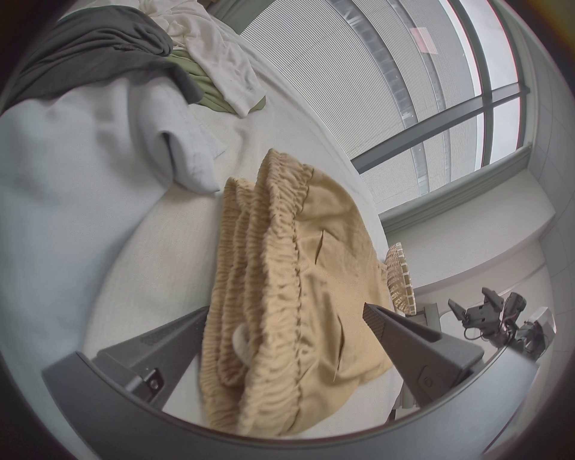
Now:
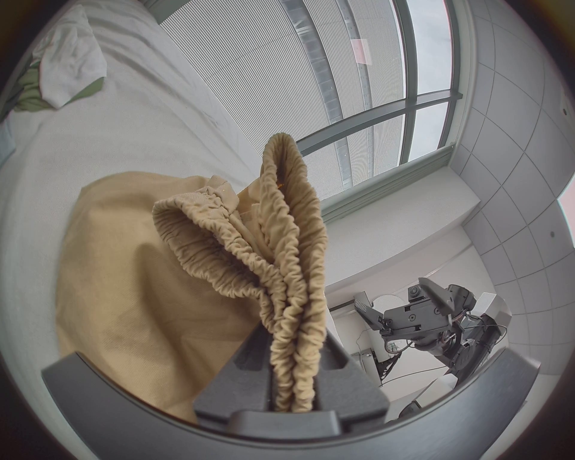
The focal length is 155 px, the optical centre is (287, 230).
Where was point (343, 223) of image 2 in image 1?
[420, 229]
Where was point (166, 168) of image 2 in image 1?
hidden
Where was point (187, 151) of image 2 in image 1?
[324, 170]
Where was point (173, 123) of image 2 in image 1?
[308, 144]
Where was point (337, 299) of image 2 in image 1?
hidden
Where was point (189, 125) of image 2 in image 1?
[314, 144]
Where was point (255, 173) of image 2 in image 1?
[350, 182]
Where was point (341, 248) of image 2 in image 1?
[416, 255]
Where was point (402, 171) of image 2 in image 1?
[479, 175]
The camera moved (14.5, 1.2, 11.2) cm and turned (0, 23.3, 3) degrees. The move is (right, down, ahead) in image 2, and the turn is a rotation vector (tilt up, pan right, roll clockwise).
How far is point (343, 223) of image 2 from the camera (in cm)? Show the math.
Same point in image 1: (420, 229)
Lens distortion: too large to triangulate
Depth by eye ≈ 192.8 cm
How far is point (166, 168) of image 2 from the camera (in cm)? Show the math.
Same point in image 1: hidden, so can't triangulate
Depth by eye ≈ 21.2 cm
